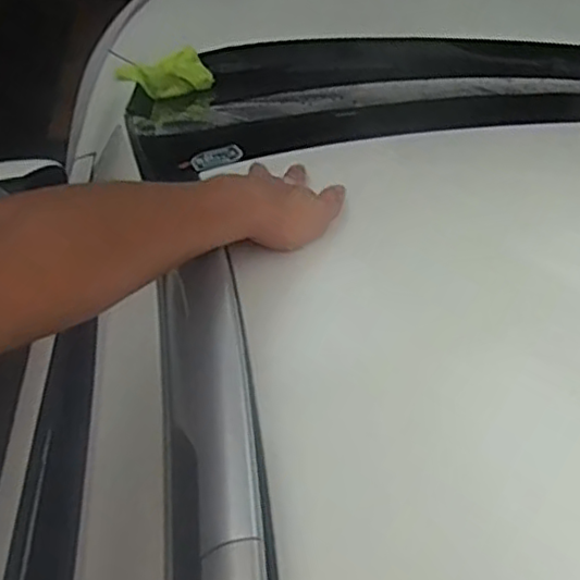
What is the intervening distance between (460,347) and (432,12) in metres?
1.377

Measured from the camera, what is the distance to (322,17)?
6.735 feet

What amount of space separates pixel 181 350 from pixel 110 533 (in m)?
0.123

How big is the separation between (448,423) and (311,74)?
40.55 inches

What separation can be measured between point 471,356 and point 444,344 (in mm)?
43

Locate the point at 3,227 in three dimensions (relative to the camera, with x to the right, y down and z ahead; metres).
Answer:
(-0.126, -0.027, 0.314)

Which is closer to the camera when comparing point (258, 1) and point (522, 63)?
point (522, 63)

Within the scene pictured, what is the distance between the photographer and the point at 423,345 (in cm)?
93.7

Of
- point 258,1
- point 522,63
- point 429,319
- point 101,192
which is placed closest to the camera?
point 101,192

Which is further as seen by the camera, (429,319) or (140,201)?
(429,319)

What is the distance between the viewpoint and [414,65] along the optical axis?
5.958 ft

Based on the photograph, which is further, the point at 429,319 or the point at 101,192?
the point at 429,319

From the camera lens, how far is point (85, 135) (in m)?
1.482

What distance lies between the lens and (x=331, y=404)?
3.049 ft

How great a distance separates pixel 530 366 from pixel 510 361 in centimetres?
2.6

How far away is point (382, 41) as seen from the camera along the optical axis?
6.145 feet

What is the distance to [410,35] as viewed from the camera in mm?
1908

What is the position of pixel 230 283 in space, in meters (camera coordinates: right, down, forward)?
(-0.040, -0.004, 0.468)

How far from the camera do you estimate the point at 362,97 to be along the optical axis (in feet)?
4.002

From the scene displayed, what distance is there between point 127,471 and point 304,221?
23.0cm

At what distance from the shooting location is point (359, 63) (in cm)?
177.2

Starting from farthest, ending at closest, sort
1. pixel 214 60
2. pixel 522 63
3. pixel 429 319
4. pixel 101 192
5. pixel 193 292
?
1. pixel 522 63
2. pixel 214 60
3. pixel 429 319
4. pixel 193 292
5. pixel 101 192

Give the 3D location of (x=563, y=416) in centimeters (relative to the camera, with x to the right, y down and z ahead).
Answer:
(37.2, 17.2, 94.2)
